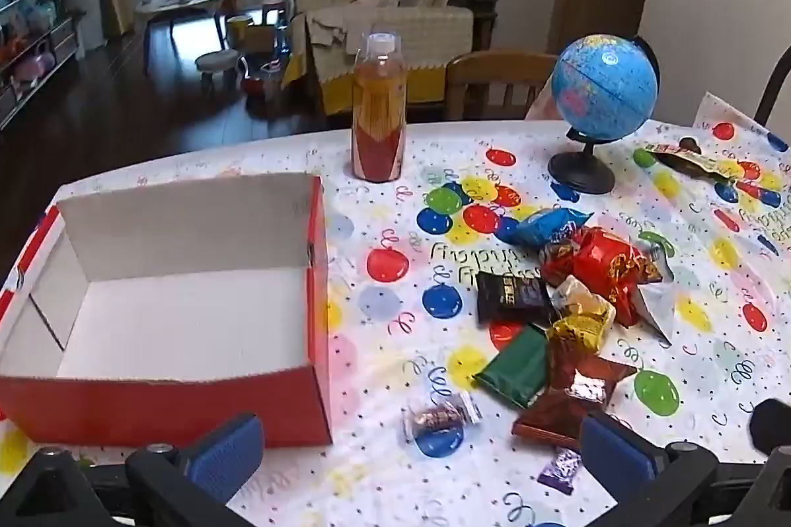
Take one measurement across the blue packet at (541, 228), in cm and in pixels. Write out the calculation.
True size ≈ 8.6 cm
Opposite edges: (513, 238), (587, 214)
Size in pixels = √((587 - 513)² + (238 - 214)²) = 78 px
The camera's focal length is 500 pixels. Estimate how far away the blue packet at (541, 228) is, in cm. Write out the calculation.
Distance from the camera = focal length × true size / size in pixels = 500 × 8.6 / 78 = 55.1 cm
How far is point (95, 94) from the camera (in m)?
2.599
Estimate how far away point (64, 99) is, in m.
2.567
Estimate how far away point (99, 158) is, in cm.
202.4
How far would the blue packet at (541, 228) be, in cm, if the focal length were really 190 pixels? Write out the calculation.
Distance from the camera = focal length × true size / size in pixels = 190 × 8.6 / 78 = 20.9 cm
